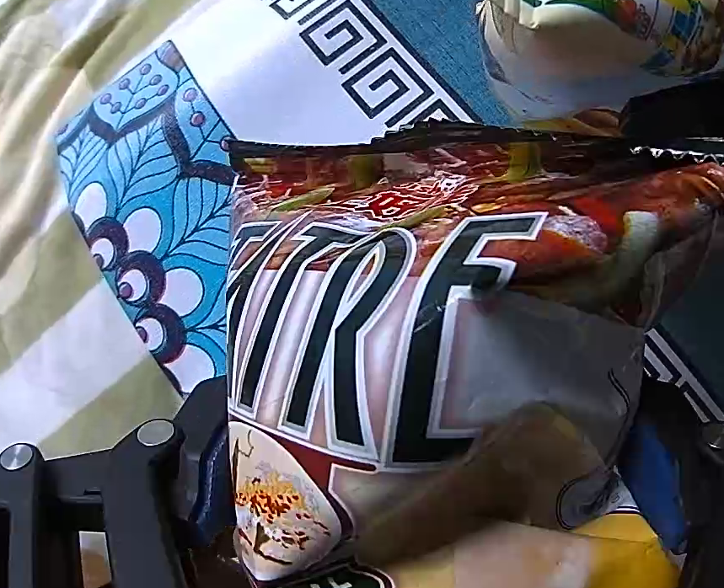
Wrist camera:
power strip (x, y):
No power strip visible
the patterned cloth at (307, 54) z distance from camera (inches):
6
